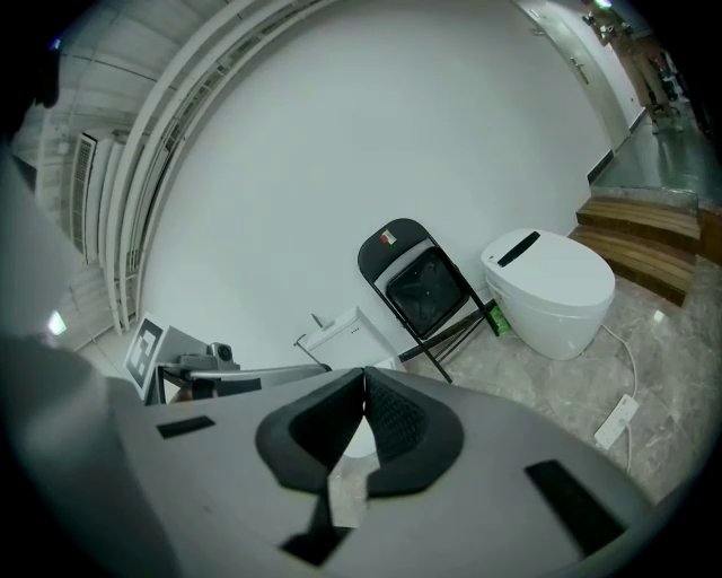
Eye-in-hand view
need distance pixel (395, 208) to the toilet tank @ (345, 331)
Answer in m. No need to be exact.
0.74 m
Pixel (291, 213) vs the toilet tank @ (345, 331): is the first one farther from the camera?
yes
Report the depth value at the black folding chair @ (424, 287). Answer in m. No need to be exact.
0.95 m
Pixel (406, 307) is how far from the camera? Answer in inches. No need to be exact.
37 in
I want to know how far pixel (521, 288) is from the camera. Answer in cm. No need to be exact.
55 cm
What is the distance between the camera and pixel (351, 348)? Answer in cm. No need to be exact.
88 cm
